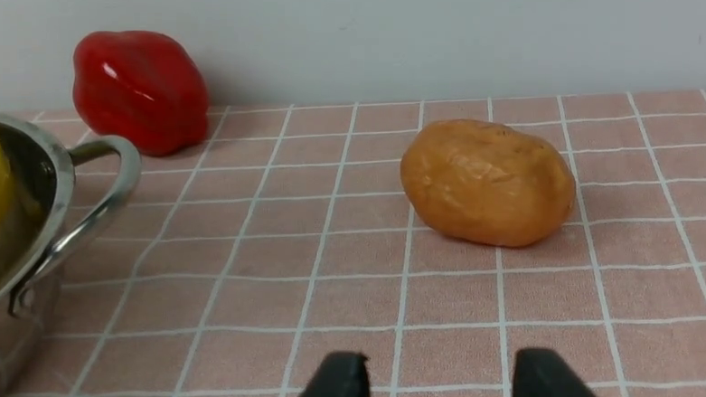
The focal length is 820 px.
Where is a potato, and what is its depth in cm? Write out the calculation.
Pixel: (487, 180)
Endpoints: (401, 163), (573, 204)
Apparent size = √((573 − 401)² + (204 − 163)²) = 177 px
Physical size ≈ 9.0 cm
Distance from the camera = focal length × physical size / apparent size = 820 × 9.0 / 177 = 41.7 cm
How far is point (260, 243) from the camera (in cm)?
44.2
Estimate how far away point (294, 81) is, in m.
0.593
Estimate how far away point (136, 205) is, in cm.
48.3
